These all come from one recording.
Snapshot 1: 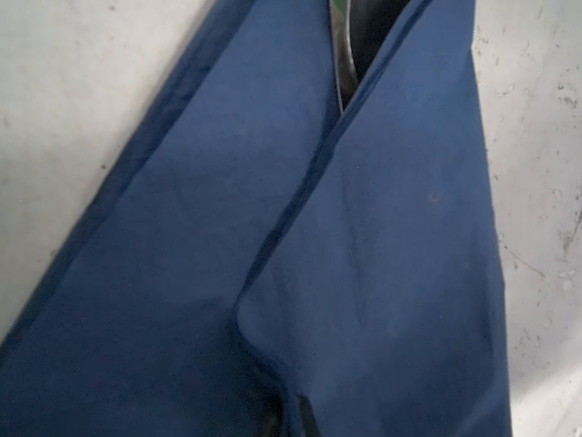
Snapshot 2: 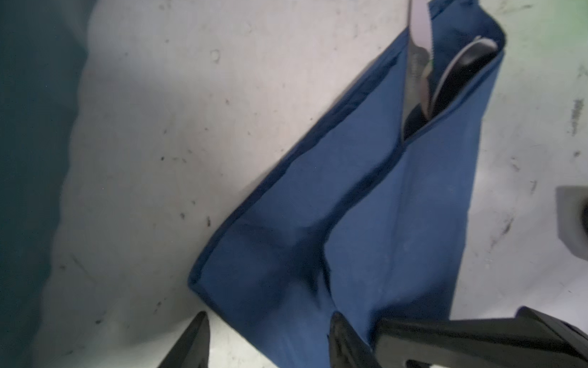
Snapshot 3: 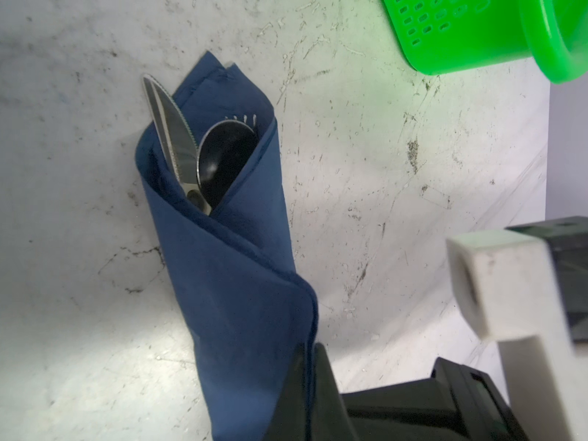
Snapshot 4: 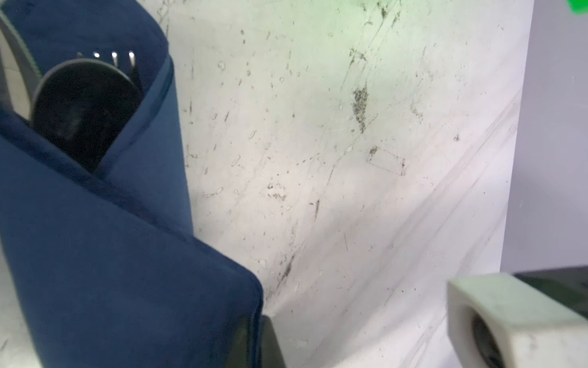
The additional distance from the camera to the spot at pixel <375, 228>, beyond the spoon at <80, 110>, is 0.138 m.
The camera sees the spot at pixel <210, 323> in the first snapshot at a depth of 0.091 m.
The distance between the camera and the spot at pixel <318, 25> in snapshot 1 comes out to 0.096 m.
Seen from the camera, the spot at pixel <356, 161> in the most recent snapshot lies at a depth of 0.190 m.
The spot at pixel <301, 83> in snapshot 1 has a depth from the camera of 0.095 m.
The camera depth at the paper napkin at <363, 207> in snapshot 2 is 0.119 m.
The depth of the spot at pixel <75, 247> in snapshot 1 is 0.080 m.
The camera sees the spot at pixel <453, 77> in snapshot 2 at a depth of 0.131 m.
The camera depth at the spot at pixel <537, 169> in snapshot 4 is 0.470 m.
